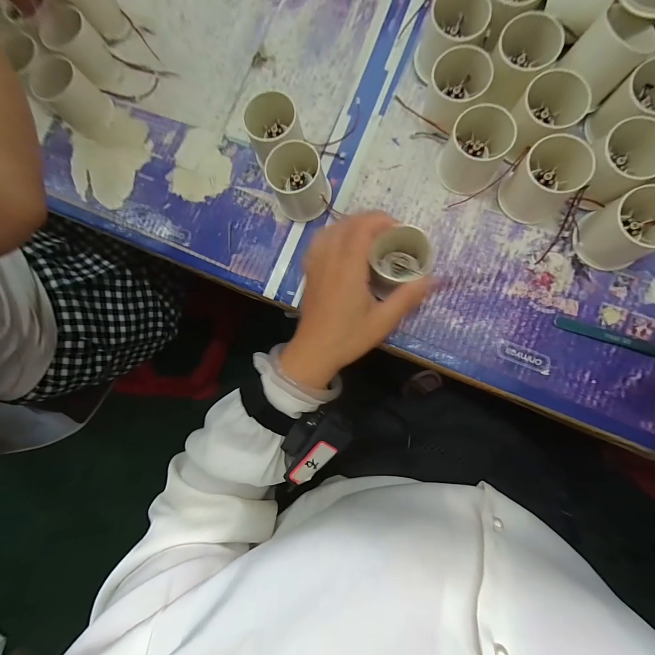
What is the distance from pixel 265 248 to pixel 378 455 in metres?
0.252

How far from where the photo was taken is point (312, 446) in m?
0.256

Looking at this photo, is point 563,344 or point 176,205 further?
point 176,205

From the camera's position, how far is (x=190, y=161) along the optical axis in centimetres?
34.9

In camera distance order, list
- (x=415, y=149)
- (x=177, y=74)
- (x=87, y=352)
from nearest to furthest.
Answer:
(x=415, y=149) < (x=177, y=74) < (x=87, y=352)

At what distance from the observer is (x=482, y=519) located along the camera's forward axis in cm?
21.8

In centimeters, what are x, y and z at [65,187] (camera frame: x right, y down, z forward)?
(-30.0, -16.0, 36.1)

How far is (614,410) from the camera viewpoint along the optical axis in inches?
10.73

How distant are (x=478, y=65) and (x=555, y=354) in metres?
0.273

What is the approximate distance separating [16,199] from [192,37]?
1.020 feet

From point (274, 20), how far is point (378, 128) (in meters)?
0.179

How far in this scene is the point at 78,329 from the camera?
464mm

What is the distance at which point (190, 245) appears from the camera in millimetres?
337

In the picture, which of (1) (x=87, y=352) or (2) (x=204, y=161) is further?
(1) (x=87, y=352)

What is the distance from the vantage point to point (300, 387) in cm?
25.2

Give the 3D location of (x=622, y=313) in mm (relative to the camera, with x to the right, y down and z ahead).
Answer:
(262, -12, 280)

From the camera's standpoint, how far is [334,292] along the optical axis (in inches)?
9.94

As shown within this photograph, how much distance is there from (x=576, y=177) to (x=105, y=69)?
0.506 m

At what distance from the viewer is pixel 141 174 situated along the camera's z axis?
0.354 metres

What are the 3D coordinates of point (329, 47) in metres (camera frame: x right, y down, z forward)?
(0.002, -0.301, 0.340)

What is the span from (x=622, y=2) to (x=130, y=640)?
541mm

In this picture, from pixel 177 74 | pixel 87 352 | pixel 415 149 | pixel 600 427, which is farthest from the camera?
pixel 87 352
